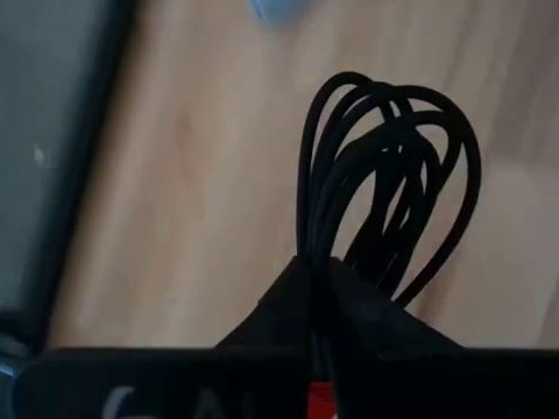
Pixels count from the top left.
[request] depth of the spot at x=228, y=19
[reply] approximately 257 millimetres
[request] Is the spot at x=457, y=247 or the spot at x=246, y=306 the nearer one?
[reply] the spot at x=457, y=247
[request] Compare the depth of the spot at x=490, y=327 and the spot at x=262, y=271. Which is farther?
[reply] the spot at x=262, y=271
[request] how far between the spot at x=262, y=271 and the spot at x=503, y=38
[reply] approximately 183 millimetres
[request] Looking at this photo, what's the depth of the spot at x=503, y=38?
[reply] approximately 192 millimetres
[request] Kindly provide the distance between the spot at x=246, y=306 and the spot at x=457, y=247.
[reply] approximately 126 millimetres
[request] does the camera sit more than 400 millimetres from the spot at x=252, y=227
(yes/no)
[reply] no
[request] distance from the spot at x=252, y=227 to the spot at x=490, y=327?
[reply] approximately 141 millimetres
